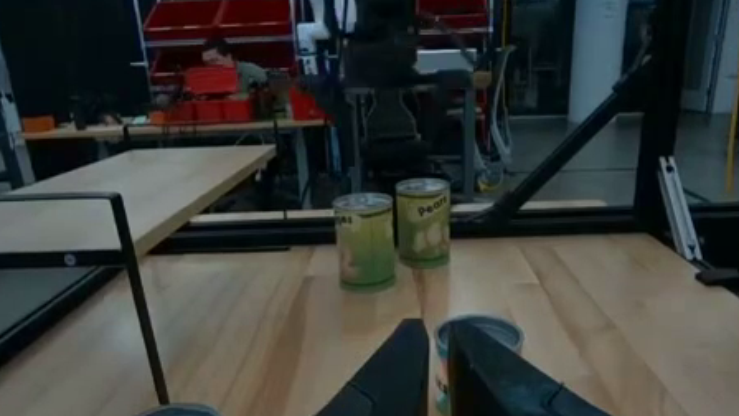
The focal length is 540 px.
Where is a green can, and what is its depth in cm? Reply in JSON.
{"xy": [363, 208], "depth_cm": 58.1}
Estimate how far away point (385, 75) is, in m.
0.515
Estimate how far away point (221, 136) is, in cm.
302.9
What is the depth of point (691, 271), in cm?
62.8
